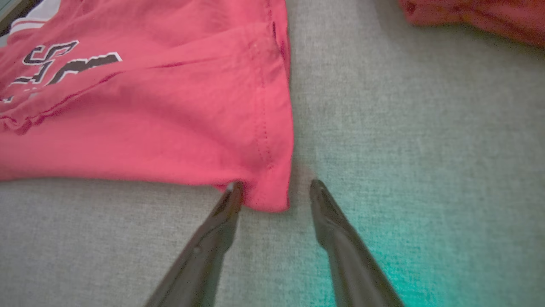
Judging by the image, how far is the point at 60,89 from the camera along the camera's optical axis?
0.454 ft

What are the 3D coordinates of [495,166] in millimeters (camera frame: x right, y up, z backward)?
(95, 2, -86)

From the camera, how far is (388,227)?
8.7 cm

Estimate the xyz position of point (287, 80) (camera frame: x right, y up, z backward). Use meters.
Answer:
(0.008, 0.048, -0.111)

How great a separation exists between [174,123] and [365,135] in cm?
10.4

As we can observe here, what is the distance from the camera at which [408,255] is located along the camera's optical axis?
8.2cm

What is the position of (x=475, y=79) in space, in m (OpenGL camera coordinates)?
(0.102, 0.046, -0.101)

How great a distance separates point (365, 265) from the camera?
2.43 inches

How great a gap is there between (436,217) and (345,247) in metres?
0.046

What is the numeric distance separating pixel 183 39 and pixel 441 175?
172mm

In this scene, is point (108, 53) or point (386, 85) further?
point (108, 53)

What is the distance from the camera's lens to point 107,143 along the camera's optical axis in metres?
0.130

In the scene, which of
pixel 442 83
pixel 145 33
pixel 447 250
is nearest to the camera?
pixel 447 250

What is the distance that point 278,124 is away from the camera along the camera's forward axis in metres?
0.102

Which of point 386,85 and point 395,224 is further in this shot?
point 386,85

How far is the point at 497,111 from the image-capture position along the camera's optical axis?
0.307 feet

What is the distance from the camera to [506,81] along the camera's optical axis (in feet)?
0.321

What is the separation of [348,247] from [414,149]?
0.193 ft

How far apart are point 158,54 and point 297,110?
0.094 meters

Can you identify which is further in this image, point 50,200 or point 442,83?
point 50,200

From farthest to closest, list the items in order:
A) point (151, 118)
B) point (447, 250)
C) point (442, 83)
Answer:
1. point (151, 118)
2. point (442, 83)
3. point (447, 250)

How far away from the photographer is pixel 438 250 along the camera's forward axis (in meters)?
0.081

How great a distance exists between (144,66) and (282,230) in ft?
0.406
